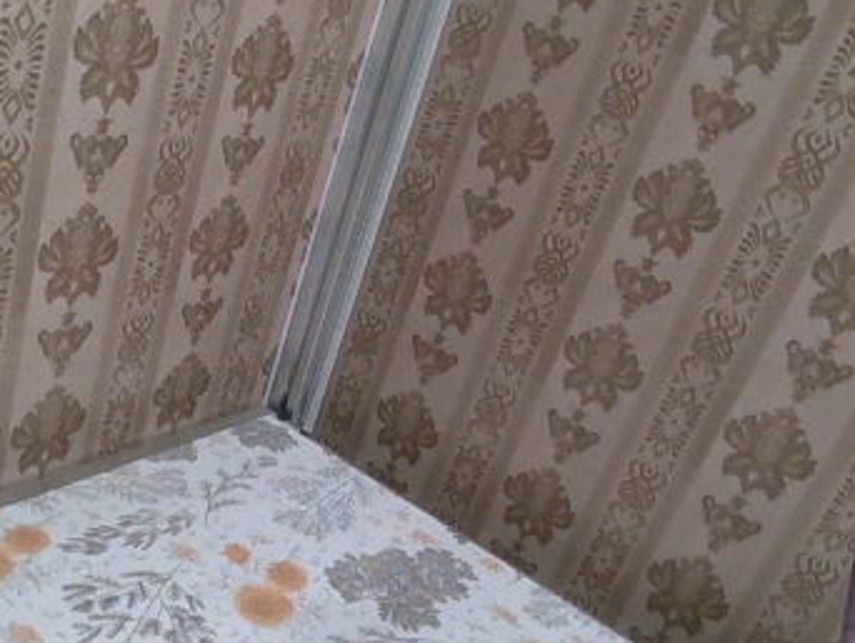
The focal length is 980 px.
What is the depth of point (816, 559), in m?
0.721
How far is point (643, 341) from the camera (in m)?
0.757
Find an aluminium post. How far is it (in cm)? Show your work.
Location: (376, 111)
Endpoints: (348, 116), (412, 136)
Apparent size = √((412 - 348)² + (136 - 116)²) = 67 px
Actual size ≈ 5.7 cm
Depth = focal length · actual size / apparent size = 980 · 5.7 / 67 = 83.4 cm
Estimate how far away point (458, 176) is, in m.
0.812
